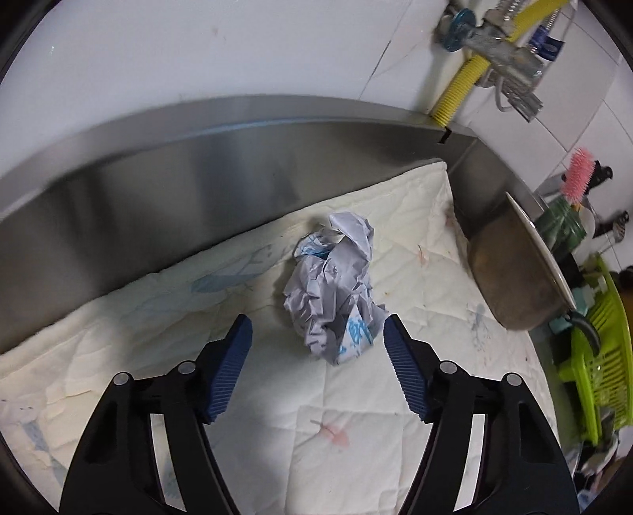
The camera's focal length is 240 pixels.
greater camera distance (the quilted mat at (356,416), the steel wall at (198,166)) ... quilted mat
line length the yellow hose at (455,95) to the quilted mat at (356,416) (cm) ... 27.9
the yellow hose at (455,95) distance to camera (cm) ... 16.8
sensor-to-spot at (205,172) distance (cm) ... 7.1
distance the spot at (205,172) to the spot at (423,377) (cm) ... 10.1
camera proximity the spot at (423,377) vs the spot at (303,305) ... spot at (423,377)
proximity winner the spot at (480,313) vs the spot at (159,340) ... spot at (159,340)
